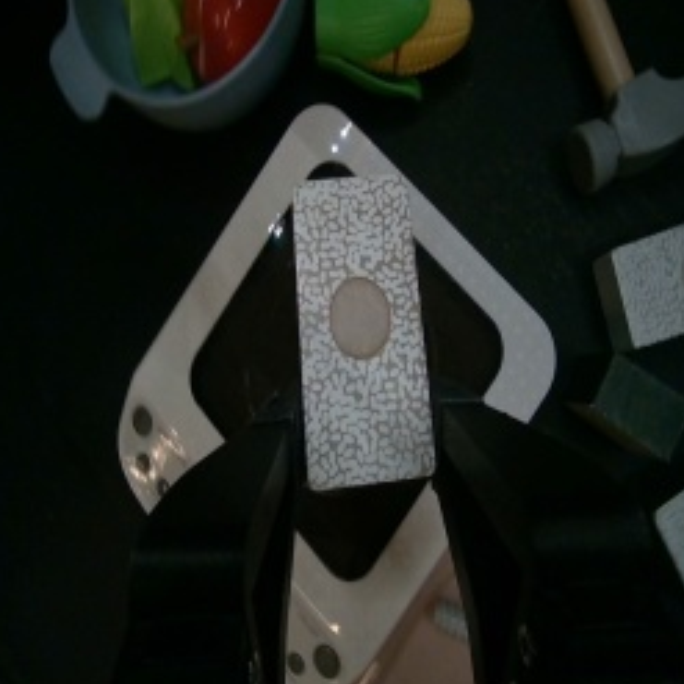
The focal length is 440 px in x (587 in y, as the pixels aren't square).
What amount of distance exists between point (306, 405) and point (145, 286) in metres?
0.180

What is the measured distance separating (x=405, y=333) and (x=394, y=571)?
0.125 metres

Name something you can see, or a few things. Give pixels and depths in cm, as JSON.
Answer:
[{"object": "speckled rice packet", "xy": [355, 330], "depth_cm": 12.3}, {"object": "white stove", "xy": [222, 353], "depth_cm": 23.1}]

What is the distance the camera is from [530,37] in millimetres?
233

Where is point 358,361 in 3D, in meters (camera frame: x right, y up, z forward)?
(0.005, -0.004, 0.122)

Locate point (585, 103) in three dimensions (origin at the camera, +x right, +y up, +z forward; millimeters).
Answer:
(126, 93, 225)

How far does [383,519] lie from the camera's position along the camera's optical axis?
0.711 ft

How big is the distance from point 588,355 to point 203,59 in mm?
226

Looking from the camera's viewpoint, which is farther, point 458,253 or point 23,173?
point 23,173

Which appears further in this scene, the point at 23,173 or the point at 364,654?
the point at 23,173

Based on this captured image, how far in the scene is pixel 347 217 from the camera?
12.9 cm

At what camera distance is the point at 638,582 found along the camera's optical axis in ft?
0.232

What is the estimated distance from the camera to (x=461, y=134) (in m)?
0.235

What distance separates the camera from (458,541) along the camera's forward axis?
0.367 feet

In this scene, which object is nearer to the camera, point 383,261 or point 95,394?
point 383,261

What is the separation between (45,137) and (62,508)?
18.0 cm

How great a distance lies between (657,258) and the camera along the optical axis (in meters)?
0.201

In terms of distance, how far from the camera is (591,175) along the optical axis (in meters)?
0.205
